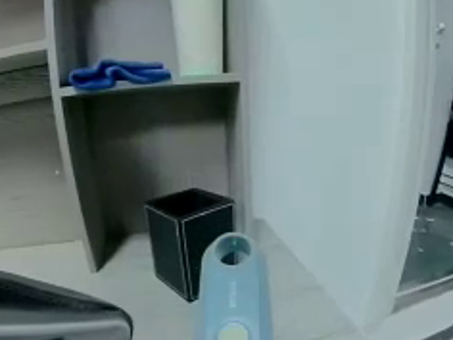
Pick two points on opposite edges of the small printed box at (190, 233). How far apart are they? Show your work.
Real size: about 15.6 cm
Edges: (190, 189), (190, 300)
Size in the image = 300 - 189 = 111 px
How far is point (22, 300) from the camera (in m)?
0.101
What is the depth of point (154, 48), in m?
0.449
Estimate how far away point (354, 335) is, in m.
0.291
